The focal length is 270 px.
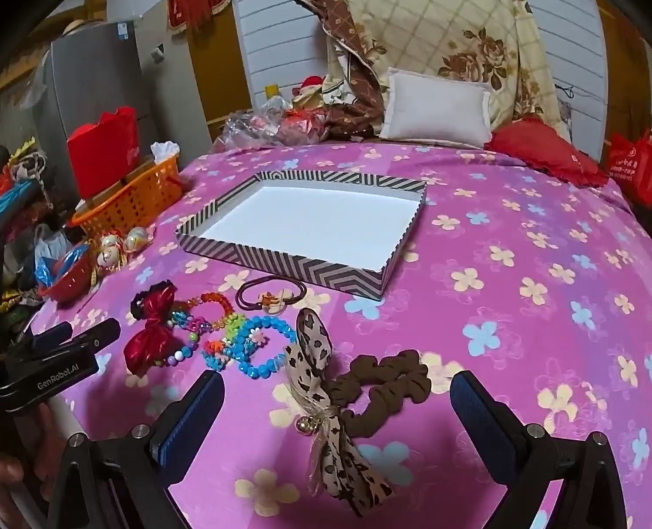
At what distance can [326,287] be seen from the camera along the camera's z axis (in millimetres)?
281

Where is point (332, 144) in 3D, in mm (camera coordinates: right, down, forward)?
(17, -374, 778)

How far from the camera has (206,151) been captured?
57.30 inches

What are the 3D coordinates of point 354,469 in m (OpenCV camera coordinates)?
(0.016, 0.117, 0.121)

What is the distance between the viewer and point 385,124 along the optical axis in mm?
897

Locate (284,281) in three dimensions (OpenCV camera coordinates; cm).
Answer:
(-4.6, 1.9, 29.9)

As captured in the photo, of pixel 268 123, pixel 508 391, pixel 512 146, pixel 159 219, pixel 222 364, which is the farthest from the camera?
pixel 268 123

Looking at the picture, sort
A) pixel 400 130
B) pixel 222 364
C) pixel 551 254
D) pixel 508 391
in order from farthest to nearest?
pixel 400 130 → pixel 551 254 → pixel 222 364 → pixel 508 391

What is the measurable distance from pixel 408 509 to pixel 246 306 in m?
0.240

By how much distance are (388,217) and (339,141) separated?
2.317 ft

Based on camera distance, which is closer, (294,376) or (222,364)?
(294,376)

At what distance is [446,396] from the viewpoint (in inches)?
6.65

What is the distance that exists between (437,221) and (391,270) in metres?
0.141

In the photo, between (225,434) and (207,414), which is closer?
(207,414)

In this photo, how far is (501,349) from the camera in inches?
7.47

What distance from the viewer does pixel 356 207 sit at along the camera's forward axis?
0.408 m

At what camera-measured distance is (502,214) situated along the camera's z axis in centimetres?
36.2

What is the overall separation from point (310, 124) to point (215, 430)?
3.315ft

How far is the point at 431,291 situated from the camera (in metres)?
0.256

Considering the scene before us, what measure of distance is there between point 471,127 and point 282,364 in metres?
0.974

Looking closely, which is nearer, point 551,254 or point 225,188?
point 551,254

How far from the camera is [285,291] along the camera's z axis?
278mm

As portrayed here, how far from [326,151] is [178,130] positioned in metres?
1.289
